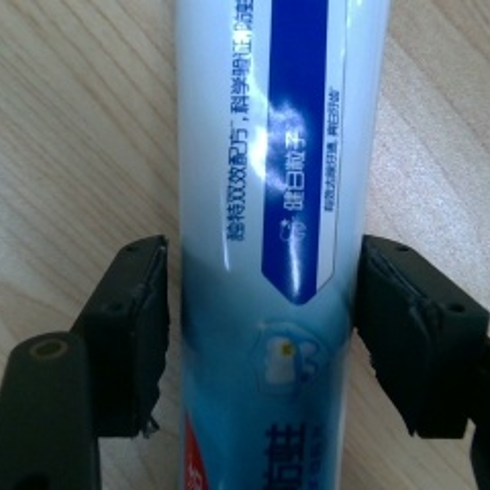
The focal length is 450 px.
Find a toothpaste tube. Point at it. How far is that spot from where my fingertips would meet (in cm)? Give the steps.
Where the fingertips would meet: at (258, 270), depth: about 11.2 cm
Toothpaste tube: at (276, 56), depth: about 7.0 cm
Forward = object depth - fingertip depth = 7.0 - 11.2 = -4.2 cm
Right of the fingertips: about 0.0 cm
Down from the fingertips: about -3.6 cm
Straight-line distance = sqrt(forward^2 + right^2 + down^2) = sqrt((-4.2)^2 + 0.0^2 + (-3.6)^2) = 5.5 cm
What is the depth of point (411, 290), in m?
0.074
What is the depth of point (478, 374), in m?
0.070
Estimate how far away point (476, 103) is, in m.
0.110
